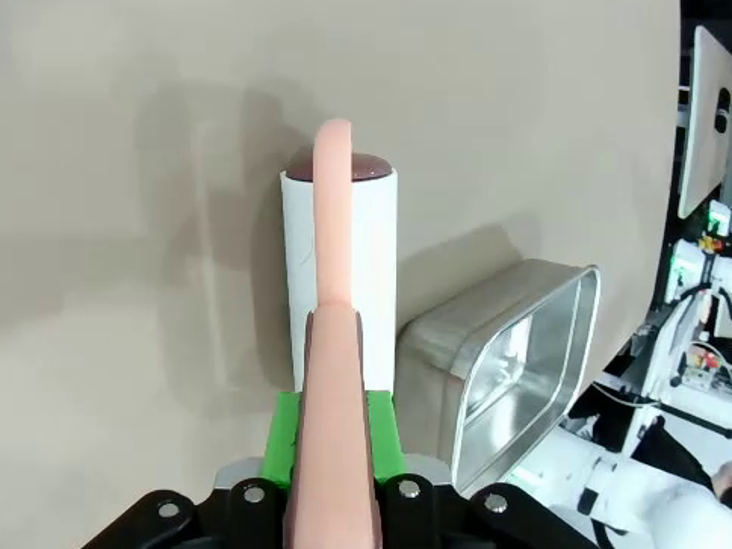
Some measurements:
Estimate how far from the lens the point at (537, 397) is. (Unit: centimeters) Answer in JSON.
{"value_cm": 41.9}
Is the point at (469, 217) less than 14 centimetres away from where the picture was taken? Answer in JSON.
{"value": false}
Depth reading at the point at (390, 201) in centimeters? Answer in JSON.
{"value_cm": 19.1}
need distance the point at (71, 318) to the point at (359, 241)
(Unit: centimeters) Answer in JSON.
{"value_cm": 10.2}
